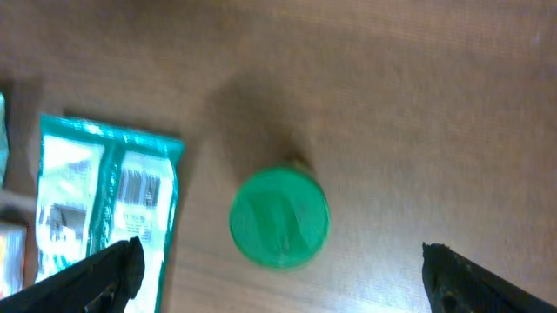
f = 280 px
Please compare point 488,41 and point 24,228 and say which is nearer to the camera. Answer in a sentence.
That's point 488,41.
Need depth of point 177,257 from the camera. Tell me briefly.
Estimated at 0.276 metres.
Estimate the camera's range to point 95,63. Tell me briefly.
Close to 0.269 metres.
I need the actual distance from point 177,257 to point 55,217, not the on-screen one. Tell me briefly.
About 0.119 metres.
Can you estimate how far point 486,248 is from point 488,41? Tell me briefly.
Best guess: 0.184 metres.
What's the distance to point 225,17 from the camera position? Tell me briefly.
Roughly 0.257 metres from the viewpoint.
Estimate how far from the lens point 55,217 is. Tell me briefly.
Estimated at 0.262 metres.
